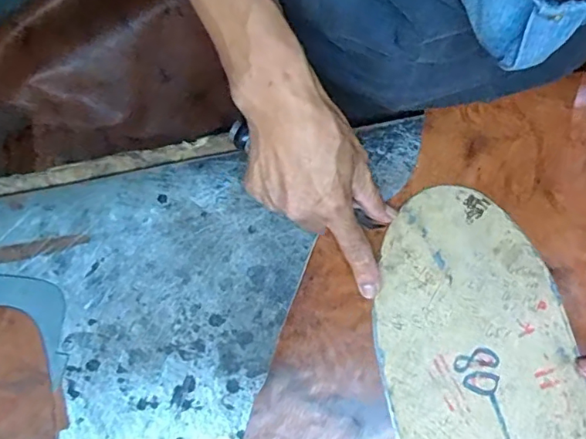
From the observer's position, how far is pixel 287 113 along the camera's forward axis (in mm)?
355

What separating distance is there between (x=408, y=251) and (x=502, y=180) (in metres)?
0.10

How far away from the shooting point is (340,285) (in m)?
0.42

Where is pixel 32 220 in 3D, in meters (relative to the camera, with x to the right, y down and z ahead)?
(-0.204, 0.001, 0.448)

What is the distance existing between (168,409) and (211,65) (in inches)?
44.26

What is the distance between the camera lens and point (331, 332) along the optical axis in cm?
41.2

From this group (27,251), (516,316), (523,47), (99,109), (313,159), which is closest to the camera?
(523,47)

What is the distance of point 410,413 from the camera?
0.39 m

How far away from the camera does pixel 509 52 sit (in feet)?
0.91

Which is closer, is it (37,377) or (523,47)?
(523,47)

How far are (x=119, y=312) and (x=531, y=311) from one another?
0.32m

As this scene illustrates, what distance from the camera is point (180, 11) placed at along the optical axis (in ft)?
4.49

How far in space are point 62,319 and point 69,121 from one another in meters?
1.13

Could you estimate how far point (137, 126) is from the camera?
1457 millimetres

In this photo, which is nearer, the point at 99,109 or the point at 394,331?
the point at 394,331

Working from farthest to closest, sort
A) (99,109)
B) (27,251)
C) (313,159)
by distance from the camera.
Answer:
(99,109) > (27,251) > (313,159)

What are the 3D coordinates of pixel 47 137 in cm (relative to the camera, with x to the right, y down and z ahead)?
(-62.2, -21.0, 144.5)

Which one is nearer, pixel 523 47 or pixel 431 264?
pixel 523 47

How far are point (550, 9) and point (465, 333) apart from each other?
251 mm

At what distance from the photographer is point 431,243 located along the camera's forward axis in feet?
1.37

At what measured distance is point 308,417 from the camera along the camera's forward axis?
399 mm

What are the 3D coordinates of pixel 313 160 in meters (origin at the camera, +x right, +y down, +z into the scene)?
(0.016, -0.040, 0.362)

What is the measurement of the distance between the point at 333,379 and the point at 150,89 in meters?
1.20
